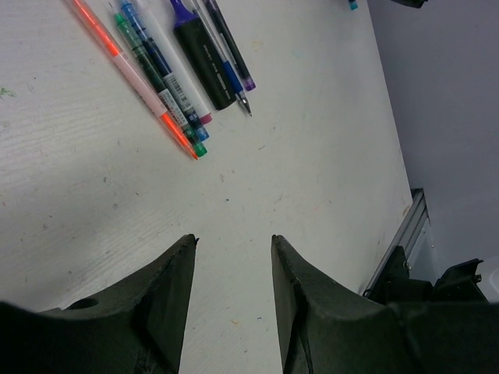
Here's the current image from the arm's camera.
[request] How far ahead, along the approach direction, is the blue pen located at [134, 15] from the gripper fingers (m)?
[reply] 0.155
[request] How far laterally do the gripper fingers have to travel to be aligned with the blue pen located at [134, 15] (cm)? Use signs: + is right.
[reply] -7.6
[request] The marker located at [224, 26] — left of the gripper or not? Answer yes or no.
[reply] Yes.
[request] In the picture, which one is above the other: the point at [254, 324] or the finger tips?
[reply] The finger tips.
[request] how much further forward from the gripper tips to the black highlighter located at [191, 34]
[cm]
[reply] 17.1
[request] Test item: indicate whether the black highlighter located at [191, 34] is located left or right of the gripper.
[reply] left
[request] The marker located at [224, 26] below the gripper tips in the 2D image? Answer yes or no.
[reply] No.
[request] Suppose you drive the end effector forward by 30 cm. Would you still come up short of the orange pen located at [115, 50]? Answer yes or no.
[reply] No.
